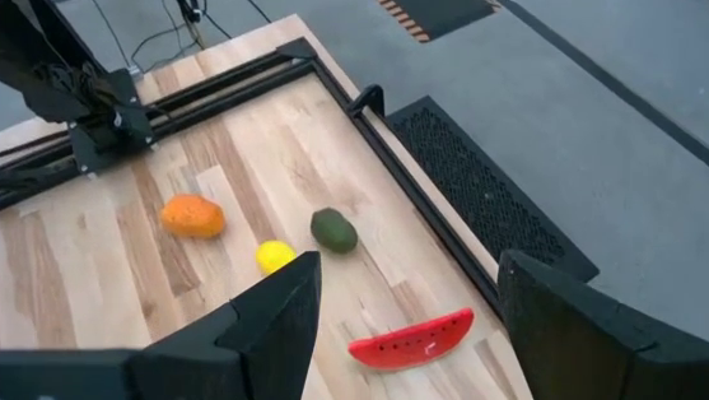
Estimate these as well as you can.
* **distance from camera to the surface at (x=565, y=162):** 5.4 feet
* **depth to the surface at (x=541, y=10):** 7.1 feet
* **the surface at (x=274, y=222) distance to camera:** 2.0 feet
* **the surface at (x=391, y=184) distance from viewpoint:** 2.1 feet
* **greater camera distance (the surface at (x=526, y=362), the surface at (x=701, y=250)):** the surface at (x=701, y=250)
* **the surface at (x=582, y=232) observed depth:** 4.8 feet
